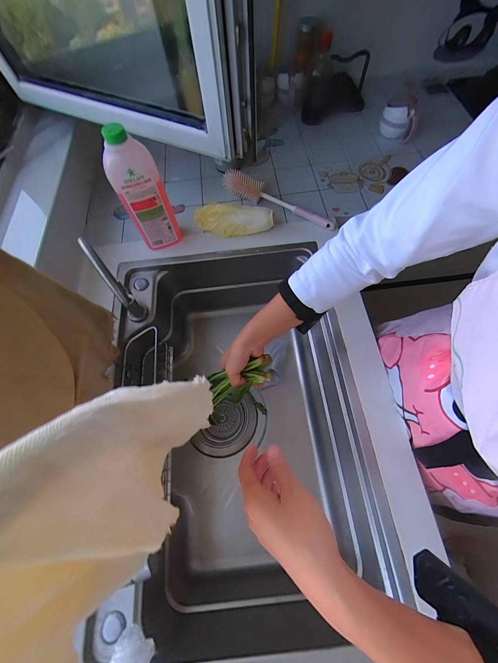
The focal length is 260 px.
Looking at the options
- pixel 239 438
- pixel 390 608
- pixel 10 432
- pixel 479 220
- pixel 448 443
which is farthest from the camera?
pixel 239 438

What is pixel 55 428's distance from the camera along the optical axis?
129 millimetres

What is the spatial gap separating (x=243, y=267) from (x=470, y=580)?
1.226m

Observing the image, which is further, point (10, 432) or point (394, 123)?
point (394, 123)

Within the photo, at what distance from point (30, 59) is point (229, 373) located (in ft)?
3.337

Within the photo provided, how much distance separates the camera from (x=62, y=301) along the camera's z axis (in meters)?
0.400

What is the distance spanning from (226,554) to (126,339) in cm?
49.4

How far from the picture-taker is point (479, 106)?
2.374 ft

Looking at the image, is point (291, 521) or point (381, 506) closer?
point (291, 521)

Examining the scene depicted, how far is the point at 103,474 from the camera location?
14.9cm

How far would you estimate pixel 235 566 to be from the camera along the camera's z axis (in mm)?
517

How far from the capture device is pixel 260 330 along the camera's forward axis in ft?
1.361

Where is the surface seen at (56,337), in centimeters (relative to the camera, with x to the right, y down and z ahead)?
(-27.6, 0.8, 37.0)

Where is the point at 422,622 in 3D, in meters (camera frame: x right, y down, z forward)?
(0.127, 0.212, 0.188)

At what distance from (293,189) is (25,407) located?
2.275ft

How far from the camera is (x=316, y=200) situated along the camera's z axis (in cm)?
64.2

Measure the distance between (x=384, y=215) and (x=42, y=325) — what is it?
1.488ft

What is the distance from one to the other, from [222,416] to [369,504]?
39.1cm

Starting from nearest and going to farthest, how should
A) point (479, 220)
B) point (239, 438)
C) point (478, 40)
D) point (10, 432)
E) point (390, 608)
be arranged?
1. point (390, 608)
2. point (479, 220)
3. point (10, 432)
4. point (239, 438)
5. point (478, 40)

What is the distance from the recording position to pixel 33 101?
0.601 m

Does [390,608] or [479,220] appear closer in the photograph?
[390,608]

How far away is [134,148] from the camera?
439 millimetres

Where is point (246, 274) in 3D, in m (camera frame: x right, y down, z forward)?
(-0.005, -0.144, 0.655)
